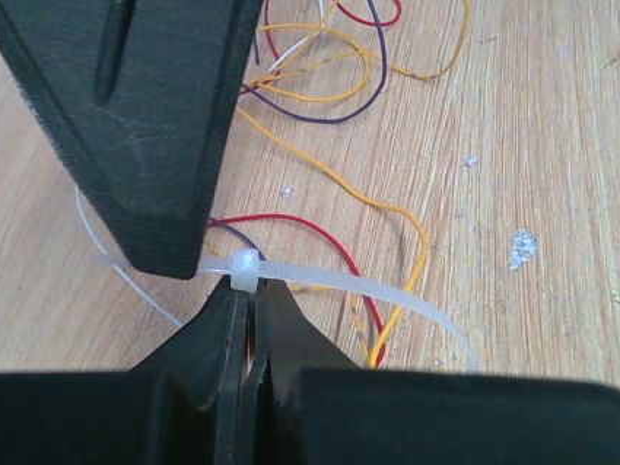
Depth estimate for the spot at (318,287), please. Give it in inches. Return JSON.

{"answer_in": 9.4}

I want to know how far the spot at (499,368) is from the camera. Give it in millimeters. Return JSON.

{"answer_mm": 199}

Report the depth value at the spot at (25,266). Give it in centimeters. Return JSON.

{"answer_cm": 31.3}

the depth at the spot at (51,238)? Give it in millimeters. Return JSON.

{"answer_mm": 318}

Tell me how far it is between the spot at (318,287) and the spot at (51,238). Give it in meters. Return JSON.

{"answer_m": 0.173}

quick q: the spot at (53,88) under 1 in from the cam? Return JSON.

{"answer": false}

